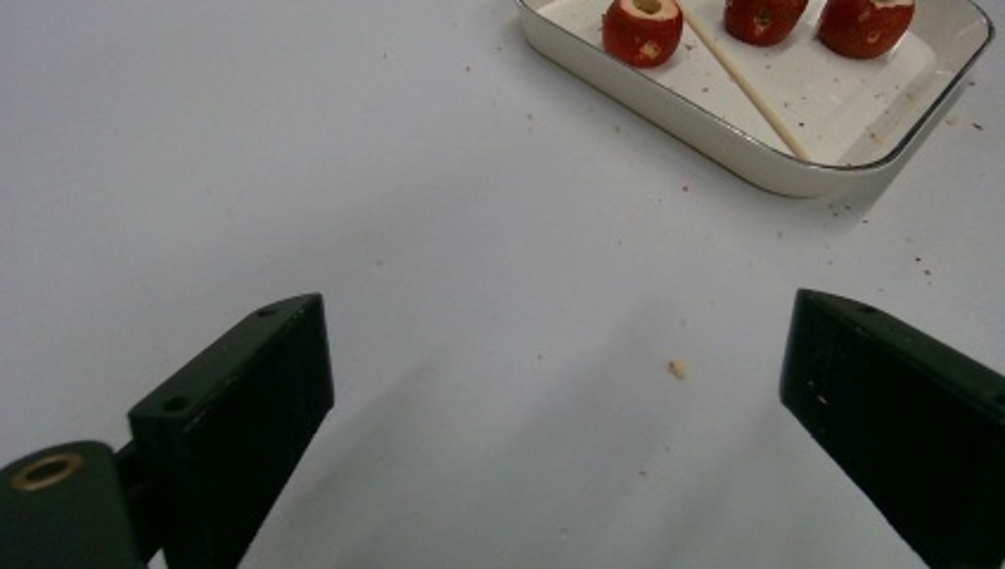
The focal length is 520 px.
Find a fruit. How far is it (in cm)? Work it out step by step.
Position in the image: (641, 24)
Endpoints: (603, 33), (681, 33)
Size in the image = 681 − 603 = 78 px
Real size ≈ 2.8 cm
Distance = focal length × real size / size in the image = 520 × 2.8 / 78 = 18.7 cm
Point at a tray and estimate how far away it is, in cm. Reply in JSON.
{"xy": [859, 110], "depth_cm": 18.9}
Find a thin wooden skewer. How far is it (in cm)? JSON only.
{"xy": [702, 34], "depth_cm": 20.9}
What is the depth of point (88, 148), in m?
0.160
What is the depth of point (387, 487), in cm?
11.0
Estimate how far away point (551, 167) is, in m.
0.166
